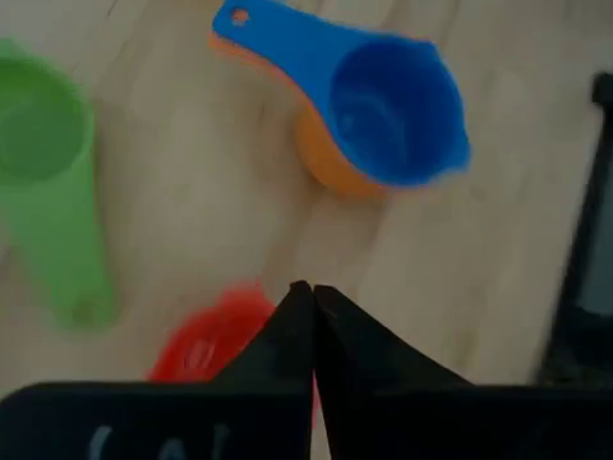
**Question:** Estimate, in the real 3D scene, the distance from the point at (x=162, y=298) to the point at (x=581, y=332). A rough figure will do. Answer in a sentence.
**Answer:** The Euclidean distance from the point at (x=162, y=298) to the point at (x=581, y=332) measures 0.30 meters.

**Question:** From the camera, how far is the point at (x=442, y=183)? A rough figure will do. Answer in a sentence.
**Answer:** The depth of the point at (x=442, y=183) is 0.29 meters.

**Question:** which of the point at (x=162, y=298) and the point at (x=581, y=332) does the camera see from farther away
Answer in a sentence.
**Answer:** Between the point at (x=162, y=298) and the point at (x=581, y=332), the greater distance from the camera belongs to the point at (x=581, y=332).

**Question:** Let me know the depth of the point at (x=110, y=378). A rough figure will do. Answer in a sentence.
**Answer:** Measured from the camera, the point at (x=110, y=378) is 0.20 meters away.

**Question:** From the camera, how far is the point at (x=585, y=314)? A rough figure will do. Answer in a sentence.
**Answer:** The camera's distance to the point at (x=585, y=314) comes out to 0.32 meters.

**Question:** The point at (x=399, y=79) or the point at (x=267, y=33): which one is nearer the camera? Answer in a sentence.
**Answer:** When the point at (x=399, y=79) and the point at (x=267, y=33) are compared by distance to the camera, the closer is the point at (x=267, y=33).

